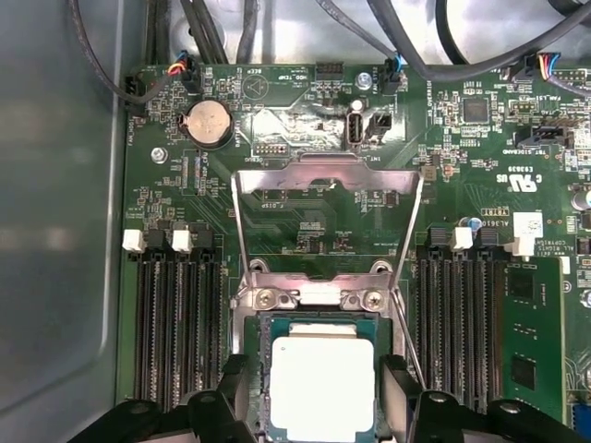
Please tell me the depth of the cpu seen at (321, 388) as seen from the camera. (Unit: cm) 15.0 cm, roughly.
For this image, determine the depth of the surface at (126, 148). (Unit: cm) 17.0 cm.
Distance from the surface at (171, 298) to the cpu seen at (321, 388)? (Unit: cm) Roughly 7.5 cm in a straight line.
